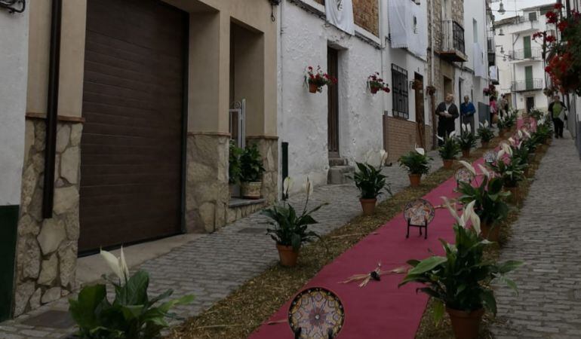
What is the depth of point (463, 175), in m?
6.77
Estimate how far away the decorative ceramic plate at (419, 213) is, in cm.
567.2
